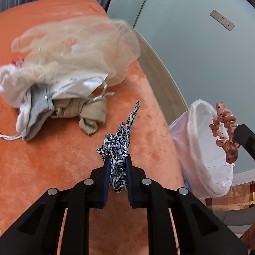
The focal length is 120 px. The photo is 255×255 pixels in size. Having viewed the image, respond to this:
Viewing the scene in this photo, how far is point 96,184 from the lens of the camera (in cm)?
7.6

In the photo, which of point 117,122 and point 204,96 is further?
point 204,96

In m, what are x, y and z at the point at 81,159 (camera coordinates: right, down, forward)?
(-0.056, 0.040, 0.139)

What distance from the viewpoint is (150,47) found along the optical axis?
4.082ft

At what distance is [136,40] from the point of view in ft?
0.45

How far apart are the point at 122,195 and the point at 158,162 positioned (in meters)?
0.08

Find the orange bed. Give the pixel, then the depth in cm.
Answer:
(19,167), 10.0 cm

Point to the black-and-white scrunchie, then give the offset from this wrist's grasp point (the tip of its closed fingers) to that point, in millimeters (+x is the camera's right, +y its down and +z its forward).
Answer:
(119,145), offset (3, -17, -9)

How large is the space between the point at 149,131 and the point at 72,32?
0.18 meters

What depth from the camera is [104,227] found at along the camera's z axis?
11.1cm

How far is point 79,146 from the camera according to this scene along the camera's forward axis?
5.67 inches

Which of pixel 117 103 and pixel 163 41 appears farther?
pixel 163 41

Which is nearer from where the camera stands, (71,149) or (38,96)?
(38,96)

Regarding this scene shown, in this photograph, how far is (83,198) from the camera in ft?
0.19

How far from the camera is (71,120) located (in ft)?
0.50

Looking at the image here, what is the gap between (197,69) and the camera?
82.9cm

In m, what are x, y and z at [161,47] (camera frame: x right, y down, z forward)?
(0.398, -0.904, 1.115)

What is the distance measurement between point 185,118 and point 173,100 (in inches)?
35.68

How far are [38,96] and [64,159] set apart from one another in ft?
0.27
